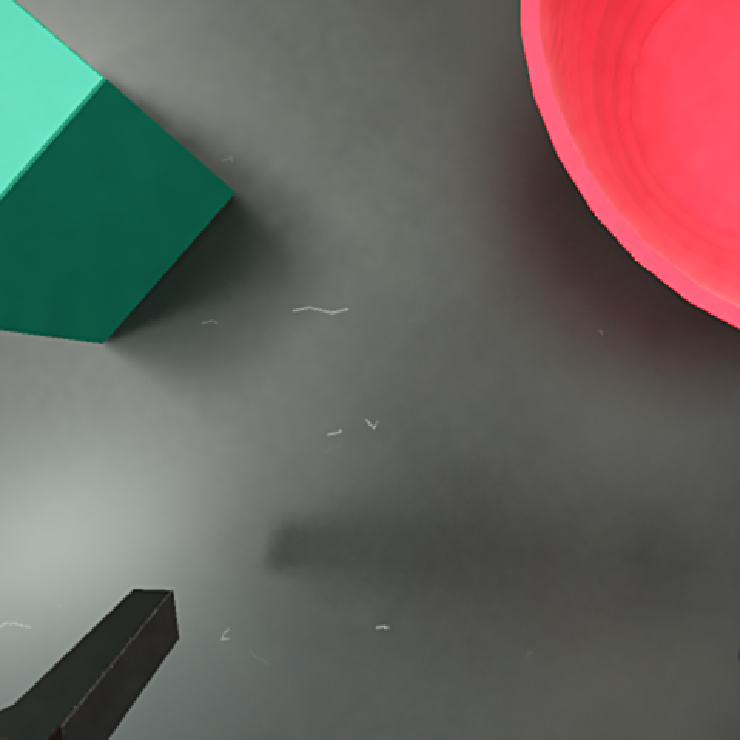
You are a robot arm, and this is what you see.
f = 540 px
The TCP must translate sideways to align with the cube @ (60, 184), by 6.7 cm left.
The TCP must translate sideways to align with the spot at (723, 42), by 6.2 cm right.
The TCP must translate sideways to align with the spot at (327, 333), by 3.2 cm left.
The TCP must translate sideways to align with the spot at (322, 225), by 3.3 cm left.
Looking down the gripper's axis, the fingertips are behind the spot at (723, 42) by 5.5 cm.
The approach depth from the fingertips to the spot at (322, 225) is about 4.6 cm.
